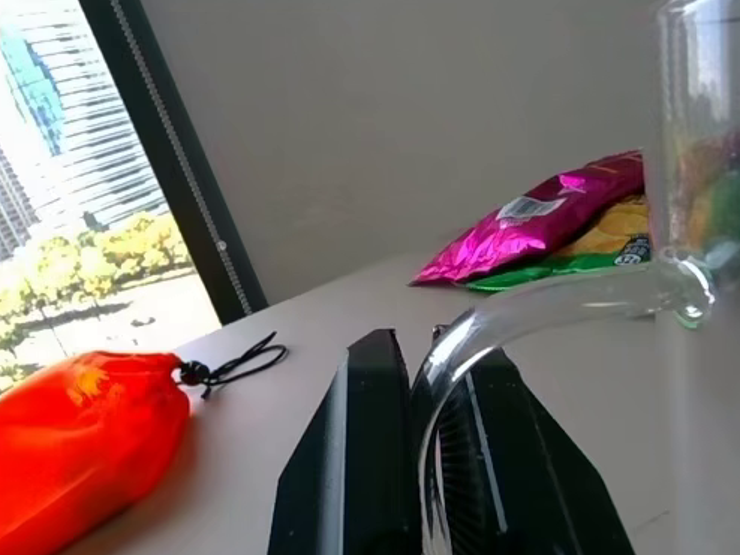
**If you measured straight from pixel x=516, y=219 to pixel x=535, y=409 with a ruler, what would you get?**
36.1 cm.

**If you measured straight from pixel x=549, y=264 to pixel x=68, y=503 with a ruler, what would you get?**
30.2 cm.

**If you measured straight from pixel x=508, y=477 to pixel x=583, y=193 with a ruler, what would you get?**
37.9 cm.

